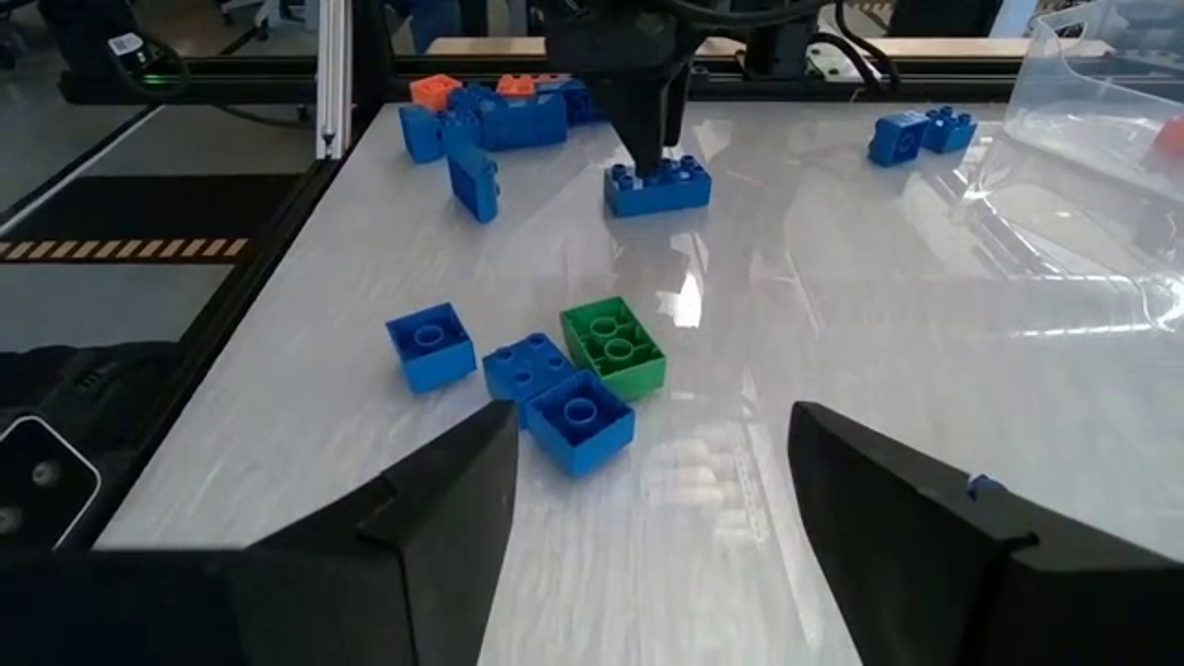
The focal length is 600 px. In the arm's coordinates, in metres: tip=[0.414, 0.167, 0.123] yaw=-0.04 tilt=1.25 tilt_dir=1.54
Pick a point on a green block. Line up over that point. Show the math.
Green block: at (616, 345)
Spot straight below the gripper: below the image
Gap right in the image ≈ -0.002 m
Gap up in the image ≈ 0.132 m
Image right, in the arm's axes = (cos(yaw), sin(yaw)) = (cos(-0.04), sin(-0.04)) = (0.999, -0.040)
Image up, in the arm's axes = (-sin(yaw), cos(yaw)) = (0.040, 0.999)
Move = gap right · image right + gap up · image up = -0.002 · (0.999, -0.040) + 0.132 · (0.040, 0.999) = (0.003, 0.132) m
New position = tip + move = (0.414, 0.167) + (0.003, 0.132) = (0.417, 0.299) m
Length of the move = √(0.003² + 0.132²) = 0.132 m
Lined up to begin with (within 0.02 m)? 0.132 ≥ 0.02, so no
